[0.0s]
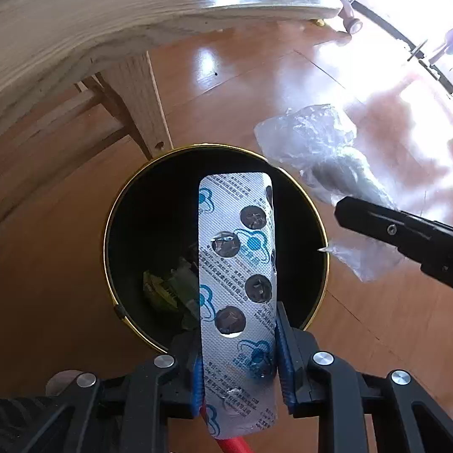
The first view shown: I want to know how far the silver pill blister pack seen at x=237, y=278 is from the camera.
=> 4.1 in.
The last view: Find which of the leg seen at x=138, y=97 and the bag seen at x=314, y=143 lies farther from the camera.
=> The leg.
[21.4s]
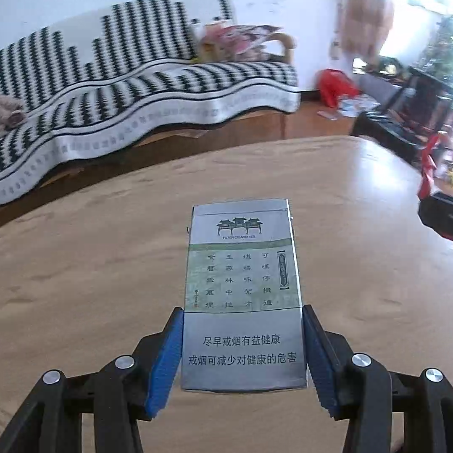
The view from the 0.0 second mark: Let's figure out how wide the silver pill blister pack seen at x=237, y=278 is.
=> 1.2 in.
